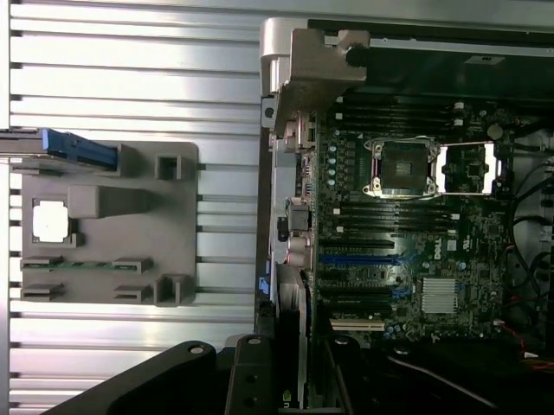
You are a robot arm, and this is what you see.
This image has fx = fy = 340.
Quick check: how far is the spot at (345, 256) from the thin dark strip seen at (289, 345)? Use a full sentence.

The 3D distance between the spot at (345, 256) and the thin dark strip seen at (289, 345) comes to 31.2 cm.

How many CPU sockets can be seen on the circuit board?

There is one CPU socket on the circuit board.

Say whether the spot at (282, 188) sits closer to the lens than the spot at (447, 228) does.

yep

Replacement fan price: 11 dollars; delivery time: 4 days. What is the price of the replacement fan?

The replacement fan costs 11 dollars.

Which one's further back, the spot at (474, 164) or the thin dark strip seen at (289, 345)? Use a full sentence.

As for the spot at (474, 164) and the thin dark strip seen at (289, 345), the farther away is the spot at (474, 164).

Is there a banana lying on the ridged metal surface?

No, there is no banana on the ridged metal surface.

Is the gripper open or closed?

The gripper looks closed, or nearly so, around a thin part.

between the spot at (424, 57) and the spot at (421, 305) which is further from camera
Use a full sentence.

Between the spot at (424, 57) and the spot at (421, 305), the greater distance from the camera belongs to the spot at (421, 305).

